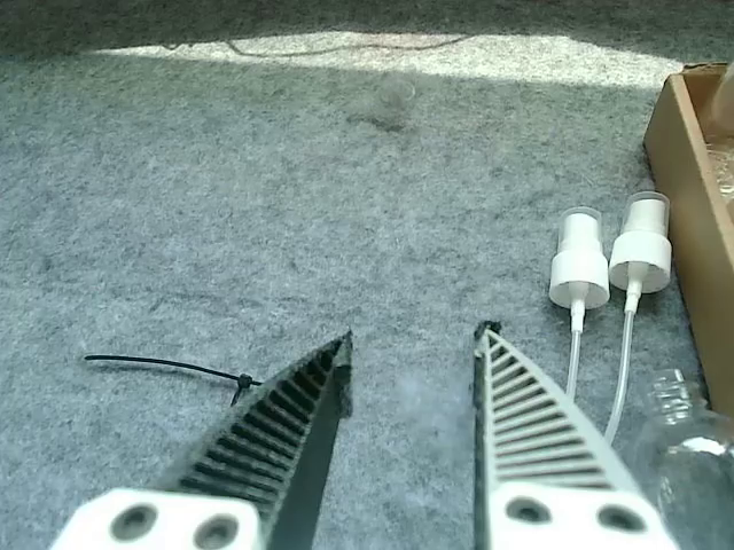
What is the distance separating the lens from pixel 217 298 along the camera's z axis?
0.798 feet

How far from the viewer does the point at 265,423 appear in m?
0.102

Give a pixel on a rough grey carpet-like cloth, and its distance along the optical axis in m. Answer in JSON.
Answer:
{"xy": [231, 205], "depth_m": 0.269}

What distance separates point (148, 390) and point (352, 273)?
103mm

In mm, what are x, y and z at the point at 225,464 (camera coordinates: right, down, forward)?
(-25, 33, 91)

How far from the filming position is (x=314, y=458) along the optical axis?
0.106 m

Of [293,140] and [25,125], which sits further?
[25,125]

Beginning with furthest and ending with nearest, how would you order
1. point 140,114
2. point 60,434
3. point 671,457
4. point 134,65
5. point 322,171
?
point 134,65, point 140,114, point 322,171, point 60,434, point 671,457

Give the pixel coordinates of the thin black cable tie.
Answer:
[159,362]

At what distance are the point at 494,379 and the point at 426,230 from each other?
0.463 ft

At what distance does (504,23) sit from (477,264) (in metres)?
0.168

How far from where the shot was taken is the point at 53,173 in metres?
0.295

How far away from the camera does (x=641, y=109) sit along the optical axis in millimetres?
269

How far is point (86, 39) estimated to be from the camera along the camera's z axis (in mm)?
352

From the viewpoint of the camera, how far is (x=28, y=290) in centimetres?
25.8

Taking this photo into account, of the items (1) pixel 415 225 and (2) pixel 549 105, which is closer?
(1) pixel 415 225

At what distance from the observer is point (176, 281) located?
250 mm

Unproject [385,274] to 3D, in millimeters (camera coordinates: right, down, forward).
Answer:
(9, 0, 239)

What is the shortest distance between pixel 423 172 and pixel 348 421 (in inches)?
5.13
